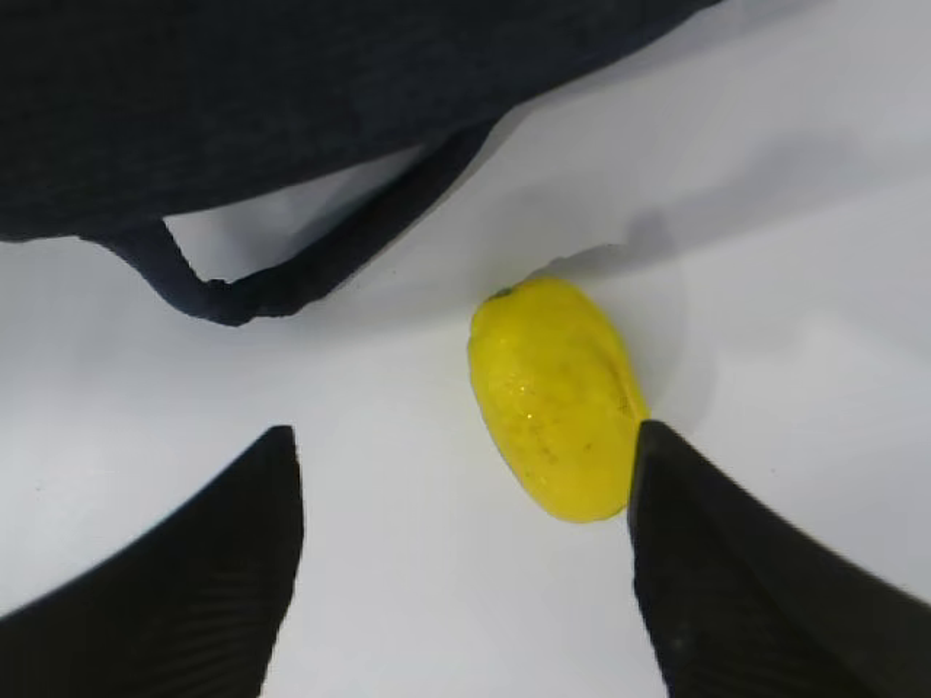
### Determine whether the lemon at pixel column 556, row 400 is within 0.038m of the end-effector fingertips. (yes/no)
No

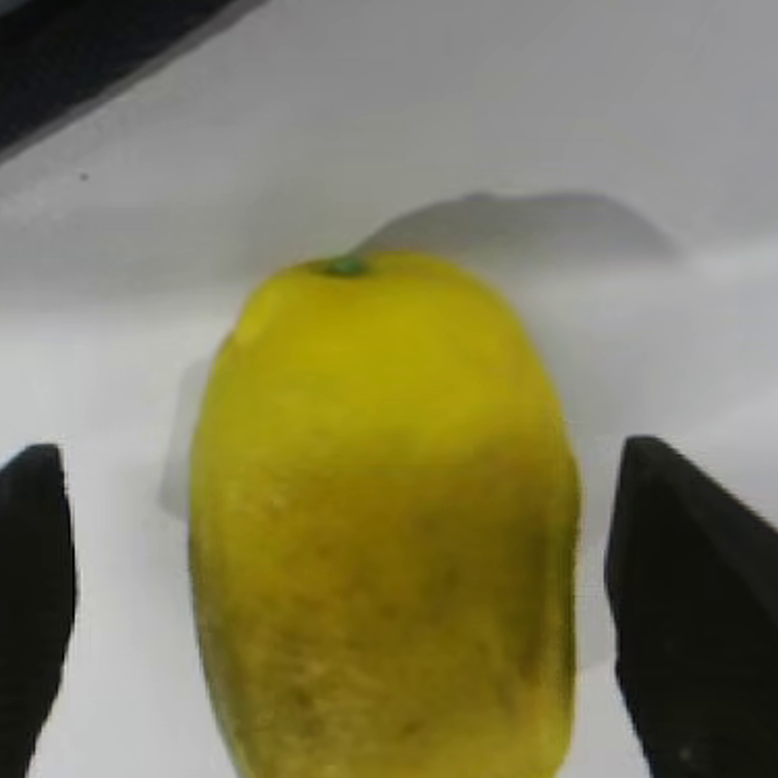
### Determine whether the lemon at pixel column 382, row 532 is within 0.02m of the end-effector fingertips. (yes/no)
Yes

